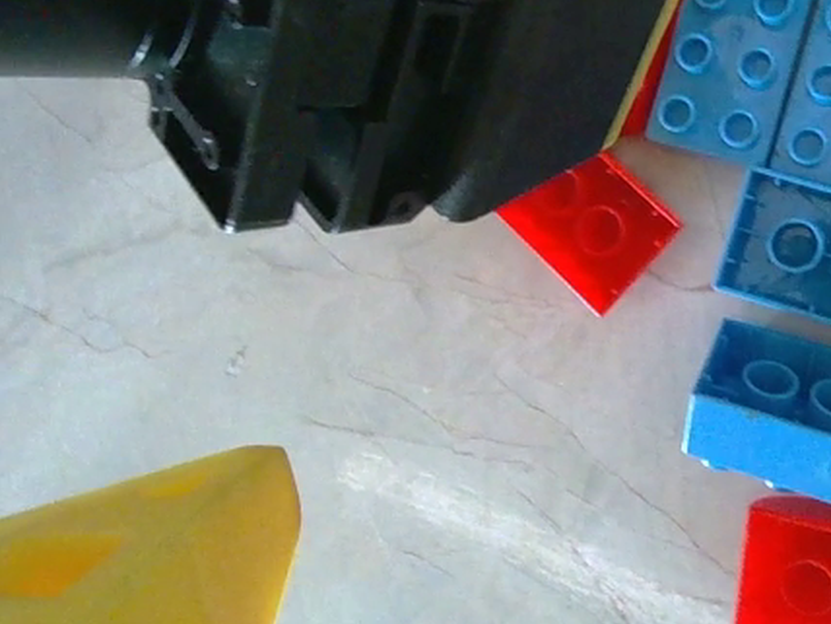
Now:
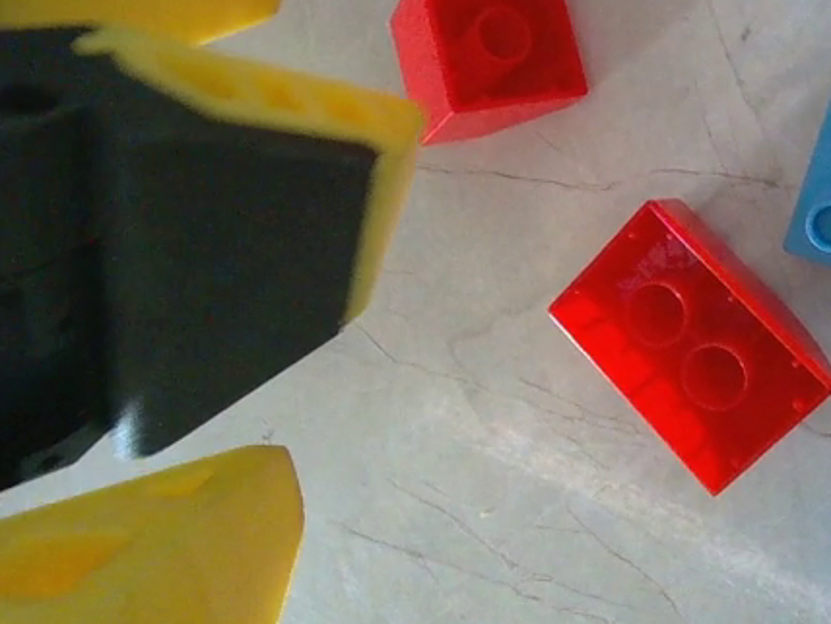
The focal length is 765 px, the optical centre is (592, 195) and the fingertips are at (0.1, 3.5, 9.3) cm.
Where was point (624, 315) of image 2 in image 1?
[539, 196]
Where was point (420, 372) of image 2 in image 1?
[375, 279]
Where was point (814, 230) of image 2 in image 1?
[664, 117]
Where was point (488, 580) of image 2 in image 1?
[429, 445]
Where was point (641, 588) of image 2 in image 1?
[553, 431]
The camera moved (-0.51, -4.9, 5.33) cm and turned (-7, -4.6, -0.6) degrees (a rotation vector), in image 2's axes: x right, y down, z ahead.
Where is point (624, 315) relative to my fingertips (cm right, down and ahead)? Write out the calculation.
In image 1: (539, 196)
Lens distortion: small
Corrected for the turn = (539, 196) rotated by (7, 4.6, 0.6) degrees = (601, 102)
Disparity in y = 102 − 315 = -213 px
Pixels from centre = 102 − 195 = -93 px
Depth = (focal length × move down − pixels from centre × move ahead) ÷ disparity = (765 × (-4.9) − (-93) × 5.33) ÷ (-213) = (-3748.5 − (-495.69)) ÷ (-213) = -3252.81 ÷ (-213) = 15.3 cm
Right of the camera = (x − centre x) × depth ÷ focal length = (624 − 592) × 15.3 ÷ 765 = 0.6 cm
Down from the camera = (y − centre y) × depth ÷ focal length = (315 − 195) × 15.3 ÷ 765 = 2.4 cm
Offset = (right, down, depth) − fingertips = (0.6, 2.4, 15.3) − (0.1, 3.5, 9.3) = (0.5, -1.1, 6.0) cm
Would the fingertips close on that exact spot? no
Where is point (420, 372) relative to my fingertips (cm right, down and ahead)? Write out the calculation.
In image 1: (375, 279)
Lens distortion: small
Corrected for the turn = (375, 279) rotated by (7, 4.6, 0.6) degrees = (441, 183)
Disparity in y = 183 − 372 = -189 px
Pixels from centre = 183 − 195 = -12 px
Depth = (focal length × move down − pixels from centre × move ahead) ÷ disparity = (765 × (-4.9) − (-12) × 5.33) ÷ (-189) = (-3748.5 − (-63.96)) ÷ (-189) = -3684.54 ÷ (-189) = 19.5 cm
Right of the camera = (x − centre x) × depth ÷ focal length = (420 − 592) × 19.5 ÷ 765 = -4.4 cm
Down from the camera = (y − centre y) × depth ÷ focal length = (372 − 195) × 19.5 ÷ 765 = 4.5 cm
Offset = (right, down, depth) − fingertips = (-4.4, 4.5, 19.5) − (0.1, 3.5, 9.3) = (-4.5, 1.0, 10.2) cm
Would the fingertips close on that exact spot? no
